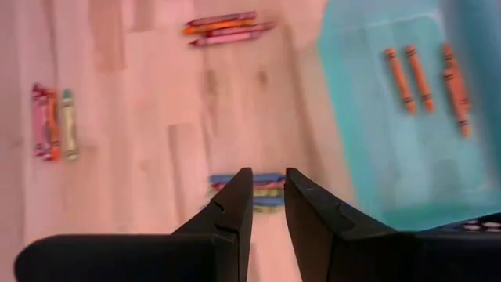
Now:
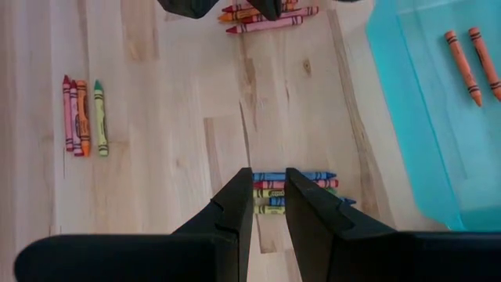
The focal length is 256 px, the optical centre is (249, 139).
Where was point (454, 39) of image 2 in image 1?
[393, 55]
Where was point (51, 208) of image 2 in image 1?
[21, 211]
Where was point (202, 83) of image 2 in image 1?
[166, 92]
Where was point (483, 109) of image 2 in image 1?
[416, 117]
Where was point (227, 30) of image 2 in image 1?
[190, 43]
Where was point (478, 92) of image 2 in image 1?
[413, 103]
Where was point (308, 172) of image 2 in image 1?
[262, 174]
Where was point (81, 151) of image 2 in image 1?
[51, 156]
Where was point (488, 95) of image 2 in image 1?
[420, 105]
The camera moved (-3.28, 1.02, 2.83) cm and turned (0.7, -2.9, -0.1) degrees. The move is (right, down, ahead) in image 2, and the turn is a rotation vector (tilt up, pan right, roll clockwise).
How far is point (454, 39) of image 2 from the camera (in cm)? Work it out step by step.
Match in image 1: (393, 55)
Lens distortion: small
With the camera's turn undone = (393, 55) rotated by (-0.7, 2.9, 0.1) degrees = (410, 56)
Shift in x = 410 - 454 = -44 px
Pixels from centre = 410 - 249 = 161 px
Depth = (focal length × move right - pixels from centre × move ahead) / shift = (256 × (-3.28) - 161 × 2.83) / (-44) = (-839.68 - 455.63) / (-44) = -1295.31 / (-44) = 29.4 cm
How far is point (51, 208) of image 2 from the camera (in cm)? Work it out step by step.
Match in image 1: (21, 211)
Lens distortion: small
With the camera's turn undone = (21, 211) rotated by (-0.7, 2.9, 0.1) degrees = (42, 211)
Shift in x = 42 - 51 = -9 px, too small to triangulate
Depth by eye ≈ 28.1 cm
